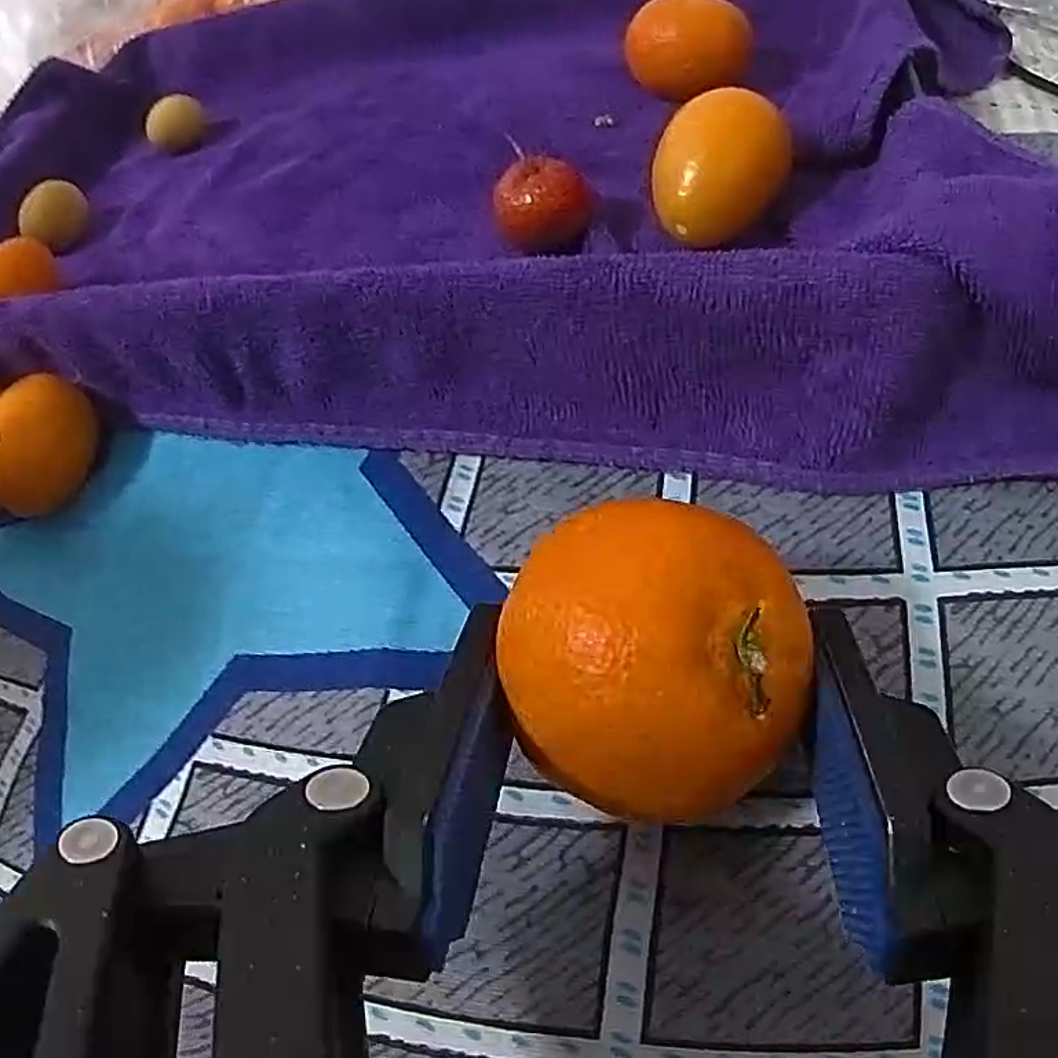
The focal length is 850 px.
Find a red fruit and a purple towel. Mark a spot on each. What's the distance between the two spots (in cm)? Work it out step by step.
Red fruit: at (544, 205), depth ≈ 19.2 cm
Purple towel: at (942, 305), depth ≈ 13.5 cm
Gap across the image ≈ 7.9 cm
Depth gap = 19.2 − 13.5 = 5.7 cm
Straight-line distance = √(gap across the image² + depth gap²) = √(7.9² + 5.7²) = 9.7 cm
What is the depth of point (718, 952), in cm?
9.9
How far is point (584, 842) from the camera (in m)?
0.113
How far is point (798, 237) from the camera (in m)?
0.190
